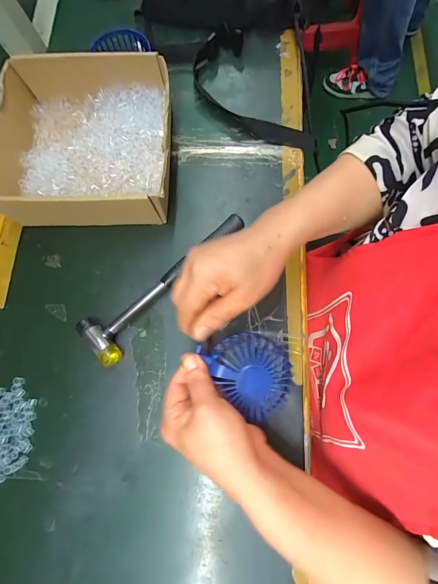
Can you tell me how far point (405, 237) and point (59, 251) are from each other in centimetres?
38.7

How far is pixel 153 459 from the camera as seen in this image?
0.325m

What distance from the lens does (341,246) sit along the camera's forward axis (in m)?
0.427

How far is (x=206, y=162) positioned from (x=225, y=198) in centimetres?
6.1

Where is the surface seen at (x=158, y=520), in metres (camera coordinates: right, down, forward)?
(-0.063, 0.239, 0.308)

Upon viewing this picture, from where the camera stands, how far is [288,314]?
35.5 centimetres

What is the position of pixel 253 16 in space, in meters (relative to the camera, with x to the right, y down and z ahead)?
(0.052, -0.405, 0.438)

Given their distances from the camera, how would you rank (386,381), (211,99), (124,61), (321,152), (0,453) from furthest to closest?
1. (321,152)
2. (211,99)
3. (124,61)
4. (0,453)
5. (386,381)

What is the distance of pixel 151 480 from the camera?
0.318 metres

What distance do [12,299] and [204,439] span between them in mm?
305

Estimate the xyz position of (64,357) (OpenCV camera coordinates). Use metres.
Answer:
(-0.182, 0.078, 0.355)

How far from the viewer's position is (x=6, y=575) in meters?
0.306

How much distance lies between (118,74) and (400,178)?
0.371 metres

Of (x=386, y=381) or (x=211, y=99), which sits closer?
(x=386, y=381)

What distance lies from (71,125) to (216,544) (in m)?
0.545

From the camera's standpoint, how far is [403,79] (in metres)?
1.129

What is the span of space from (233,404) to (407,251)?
0.651ft

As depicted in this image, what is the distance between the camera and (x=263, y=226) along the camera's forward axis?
273mm

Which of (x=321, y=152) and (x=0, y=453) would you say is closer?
(x=0, y=453)

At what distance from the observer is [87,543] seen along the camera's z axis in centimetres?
30.8

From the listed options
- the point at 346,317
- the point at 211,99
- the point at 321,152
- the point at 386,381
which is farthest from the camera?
the point at 321,152

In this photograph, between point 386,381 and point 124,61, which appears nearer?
point 386,381

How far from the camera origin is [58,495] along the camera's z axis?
32.1 centimetres
